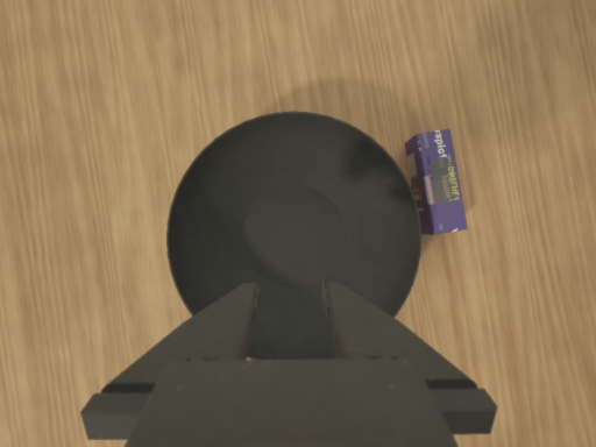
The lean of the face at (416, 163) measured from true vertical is 1°.
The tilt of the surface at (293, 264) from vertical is 90°.
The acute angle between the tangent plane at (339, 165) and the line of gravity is 49°.
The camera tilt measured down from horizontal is 89°.
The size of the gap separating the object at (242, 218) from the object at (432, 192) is 0.019 metres.
